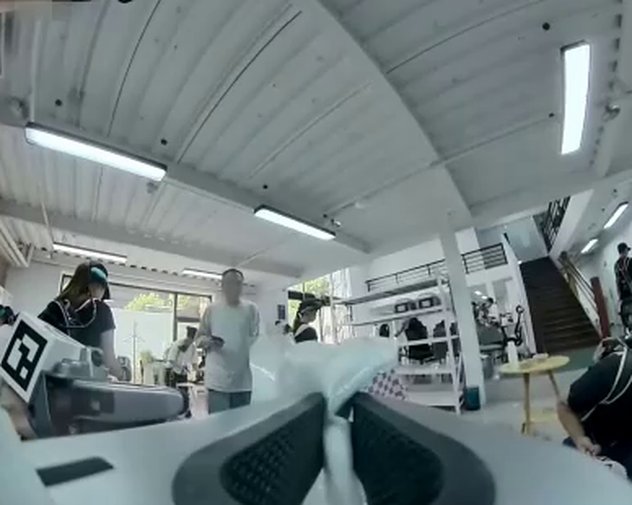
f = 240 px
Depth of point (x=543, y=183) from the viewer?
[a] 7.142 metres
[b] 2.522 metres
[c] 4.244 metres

[b]

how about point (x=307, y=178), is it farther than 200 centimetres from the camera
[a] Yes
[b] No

[a]

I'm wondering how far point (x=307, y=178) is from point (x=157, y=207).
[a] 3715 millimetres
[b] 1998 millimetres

[b]

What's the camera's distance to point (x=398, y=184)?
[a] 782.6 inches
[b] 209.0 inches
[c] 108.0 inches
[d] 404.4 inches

[c]

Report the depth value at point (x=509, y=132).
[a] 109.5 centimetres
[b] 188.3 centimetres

[b]

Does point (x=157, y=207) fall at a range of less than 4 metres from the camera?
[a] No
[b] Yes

[b]

